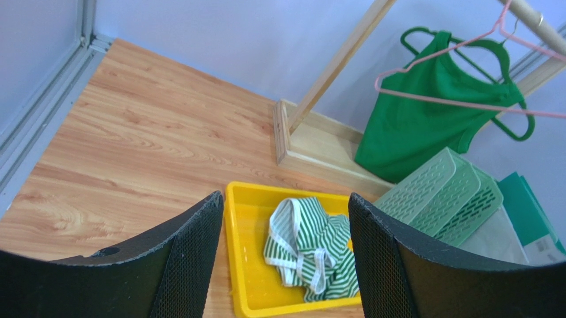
<question>What's the sideways direction that gets the gripper in line with the yellow tray seen at 264,299?</question>
<answer>Left.</answer>
<question>Is advancing the gripper 0.3 m too little to take its fingertips up to the striped cloth seen at 309,253?</question>
<answer>No.</answer>
<question>Looking across the image horizontally, which side of the striped cloth seen at 309,253 are the gripper fingers on?</question>
<answer>Left.</answer>
